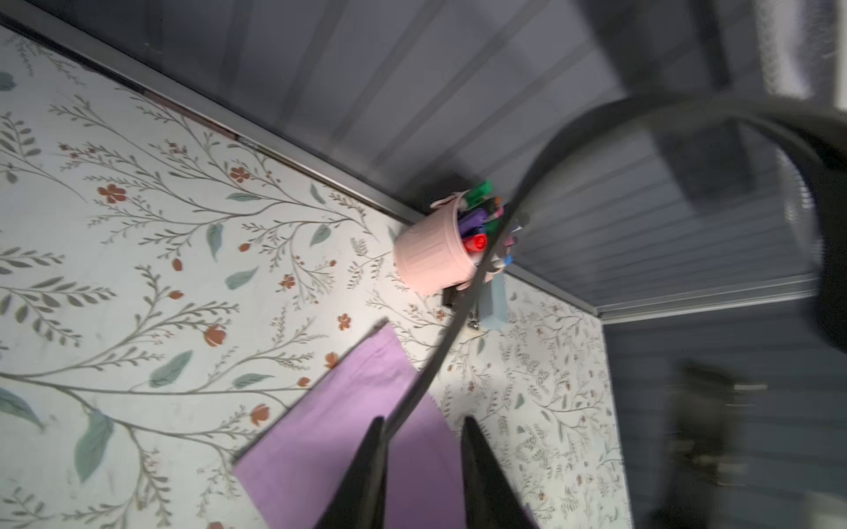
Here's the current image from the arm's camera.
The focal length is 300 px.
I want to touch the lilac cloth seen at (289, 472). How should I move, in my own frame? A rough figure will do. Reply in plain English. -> In the end effector's own frame, reaching the lilac cloth takes a move of 12 cm left, 18 cm down and 9 cm forward.
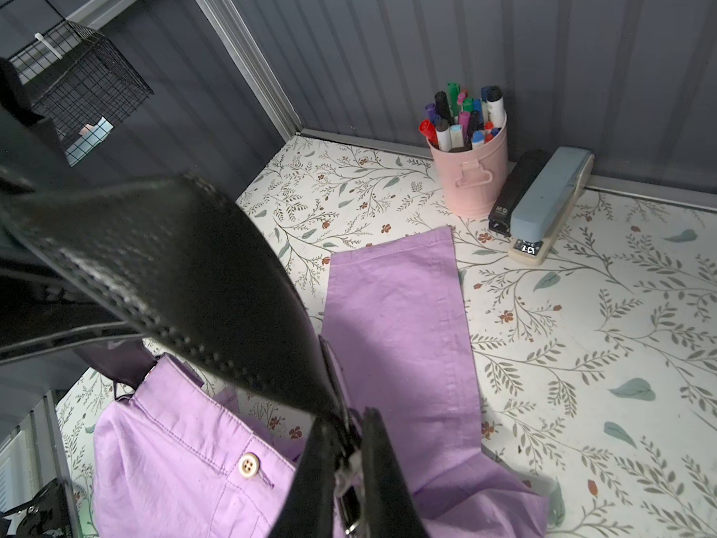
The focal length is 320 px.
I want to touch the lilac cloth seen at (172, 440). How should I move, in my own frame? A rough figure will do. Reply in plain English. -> In the end effector's own frame, reaching the lilac cloth seen at (172, 440) takes a move of 16 cm left, 18 cm down and 12 cm forward.
